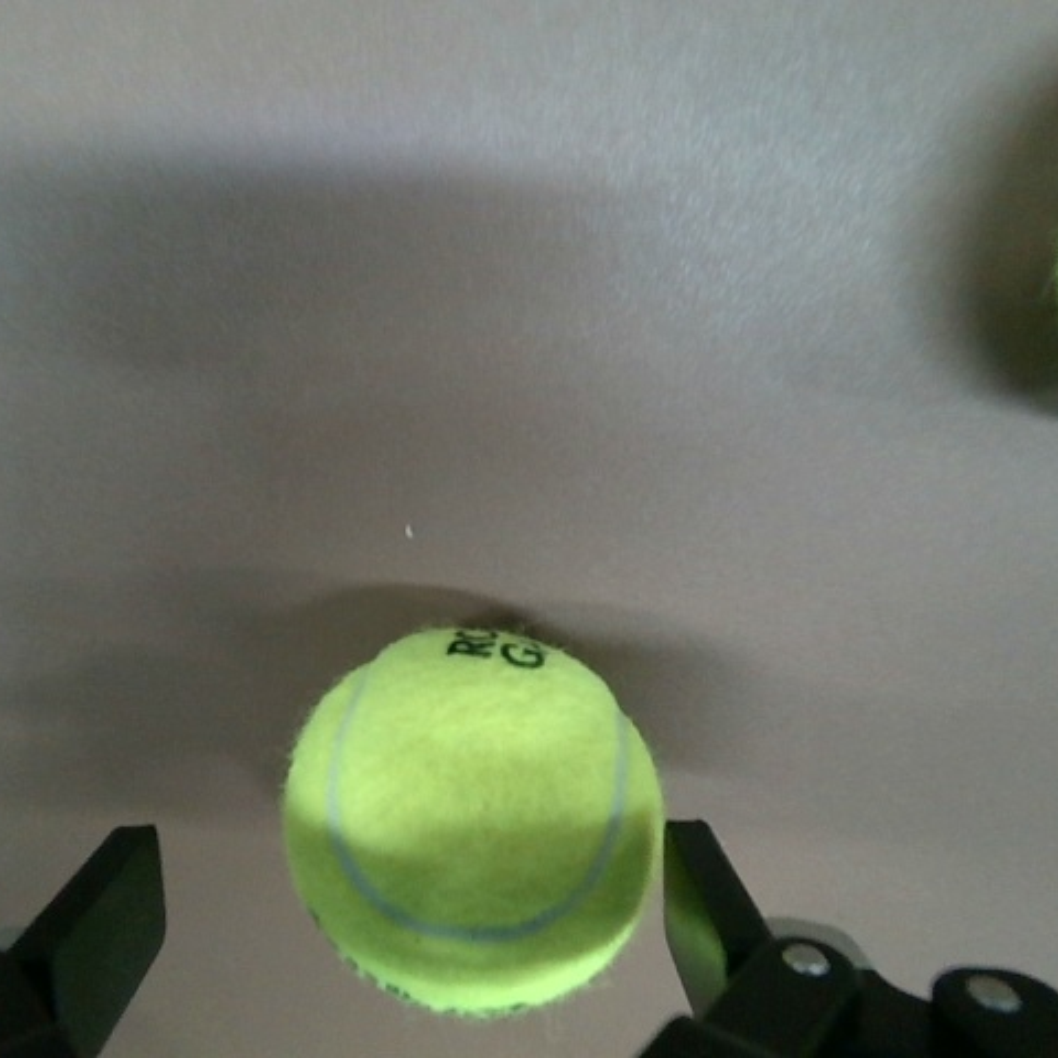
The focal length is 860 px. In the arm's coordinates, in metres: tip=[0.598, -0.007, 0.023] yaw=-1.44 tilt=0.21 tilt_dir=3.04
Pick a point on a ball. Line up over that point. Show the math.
Ball: at (470, 818)
Spot straight below the gripper: (414, 843)
Gap right in the picture ≈ 0.012 m
Gap up in the picture ≈ 0.029 m
Picture right, in the arm's axes = (cos(yaw), sin(yaw)) = (cos(-1.44), sin(-1.44)) = (0.130, -0.991)
Picture up, in the arm's axes = (-sin(yaw), cos(yaw)) = (0.991, 0.130)
Move = gap right × picture right + gap up × picture up = 0.012 × (0.130, -0.991) + 0.029 × (0.991, 0.130) = (0.030, -0.008) m
New position = tip + move = (0.598, -0.007) + (0.030, -0.008) = (0.628, -0.015) m
Length of the move = √(0.030² + (-0.008)²) = 0.031 m
Lined up before moving (within 0.02 m)? 0.031 ≥ 0.02, so no
